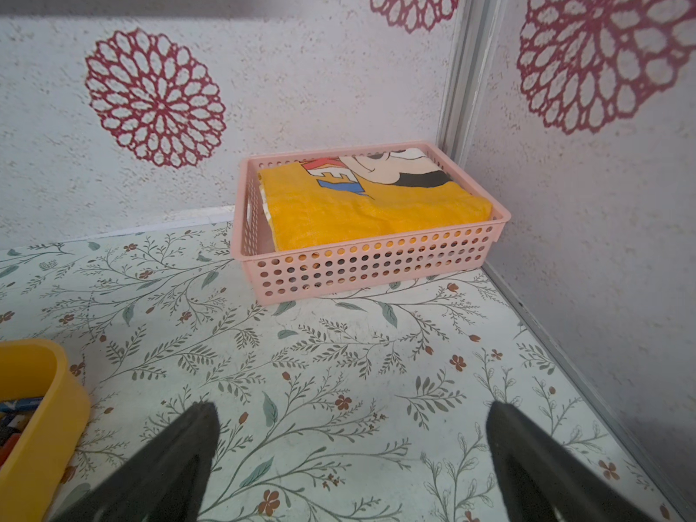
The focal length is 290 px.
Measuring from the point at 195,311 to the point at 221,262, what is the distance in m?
0.085

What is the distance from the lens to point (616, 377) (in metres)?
0.315

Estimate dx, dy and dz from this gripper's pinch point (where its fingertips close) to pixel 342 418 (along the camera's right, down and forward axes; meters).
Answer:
(-0.007, 0.087, 0.178)

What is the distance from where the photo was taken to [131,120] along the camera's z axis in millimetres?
425

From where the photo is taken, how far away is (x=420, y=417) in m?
0.274

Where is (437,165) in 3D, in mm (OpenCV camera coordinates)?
(155, -154, 500)

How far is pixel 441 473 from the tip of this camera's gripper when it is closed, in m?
0.200

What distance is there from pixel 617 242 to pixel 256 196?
0.454 m

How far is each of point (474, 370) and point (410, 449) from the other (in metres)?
0.104

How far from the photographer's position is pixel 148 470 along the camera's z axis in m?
0.070

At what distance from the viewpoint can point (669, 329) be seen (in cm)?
26.3

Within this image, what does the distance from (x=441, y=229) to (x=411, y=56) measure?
0.292m

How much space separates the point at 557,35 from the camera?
1.083 ft

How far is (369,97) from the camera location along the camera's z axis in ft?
1.583

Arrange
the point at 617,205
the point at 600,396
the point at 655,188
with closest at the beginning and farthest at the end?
1. the point at 655,188
2. the point at 617,205
3. the point at 600,396

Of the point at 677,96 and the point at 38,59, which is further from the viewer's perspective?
the point at 38,59

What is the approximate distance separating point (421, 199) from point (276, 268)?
0.213 metres

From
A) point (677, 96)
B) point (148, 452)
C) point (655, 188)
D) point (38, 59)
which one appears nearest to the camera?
point (148, 452)

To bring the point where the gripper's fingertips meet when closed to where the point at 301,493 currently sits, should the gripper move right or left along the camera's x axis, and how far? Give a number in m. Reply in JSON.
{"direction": "left", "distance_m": 0.039}

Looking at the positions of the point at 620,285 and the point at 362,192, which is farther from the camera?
the point at 362,192

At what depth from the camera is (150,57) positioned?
38.8cm

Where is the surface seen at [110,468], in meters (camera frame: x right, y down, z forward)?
(-0.198, 0.161, 0.248)

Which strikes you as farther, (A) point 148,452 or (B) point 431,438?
(B) point 431,438

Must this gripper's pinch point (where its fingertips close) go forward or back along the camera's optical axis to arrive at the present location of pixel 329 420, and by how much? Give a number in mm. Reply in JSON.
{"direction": "forward", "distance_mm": 176}

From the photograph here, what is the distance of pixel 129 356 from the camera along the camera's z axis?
0.320 m

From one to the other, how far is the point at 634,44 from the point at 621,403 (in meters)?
0.334

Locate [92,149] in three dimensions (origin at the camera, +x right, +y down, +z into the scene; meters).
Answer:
(-0.379, -0.155, 0.435)
